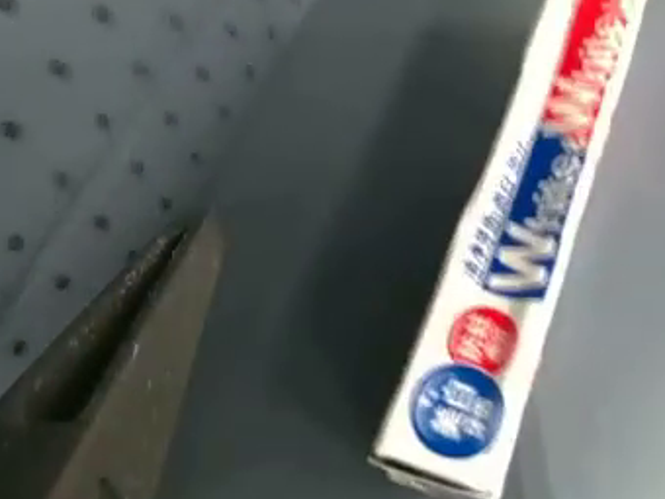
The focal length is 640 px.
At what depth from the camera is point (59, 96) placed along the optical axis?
17.5cm

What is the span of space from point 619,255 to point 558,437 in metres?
0.065

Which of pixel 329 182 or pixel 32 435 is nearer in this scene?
pixel 32 435

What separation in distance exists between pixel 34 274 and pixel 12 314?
0.037 feet

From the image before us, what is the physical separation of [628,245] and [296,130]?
126mm

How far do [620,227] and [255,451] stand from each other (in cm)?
13.5

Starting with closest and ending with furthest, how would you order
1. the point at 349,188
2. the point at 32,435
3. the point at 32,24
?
1. the point at 32,435
2. the point at 32,24
3. the point at 349,188

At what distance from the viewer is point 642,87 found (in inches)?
9.20

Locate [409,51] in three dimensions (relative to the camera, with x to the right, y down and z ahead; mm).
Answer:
(32, -80, 260)

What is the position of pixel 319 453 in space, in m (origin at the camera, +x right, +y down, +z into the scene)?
(-0.003, 0.057, 0.179)

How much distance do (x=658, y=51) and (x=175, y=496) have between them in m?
0.235

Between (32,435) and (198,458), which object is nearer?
(32,435)

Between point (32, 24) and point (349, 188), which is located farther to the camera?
point (349, 188)

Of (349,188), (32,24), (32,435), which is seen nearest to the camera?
(32,435)

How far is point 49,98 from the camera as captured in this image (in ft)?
0.566

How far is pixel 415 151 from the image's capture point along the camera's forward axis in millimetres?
231

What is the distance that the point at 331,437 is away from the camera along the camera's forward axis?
7.11 inches

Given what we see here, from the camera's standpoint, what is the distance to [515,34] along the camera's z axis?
0.258 meters

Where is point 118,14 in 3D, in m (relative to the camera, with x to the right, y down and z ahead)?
(-0.058, -0.064, 0.186)

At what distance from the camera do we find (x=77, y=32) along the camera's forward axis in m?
0.175

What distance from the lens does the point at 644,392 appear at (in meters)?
0.173

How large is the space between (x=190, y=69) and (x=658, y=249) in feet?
0.537

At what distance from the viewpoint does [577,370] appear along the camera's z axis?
0.180 metres
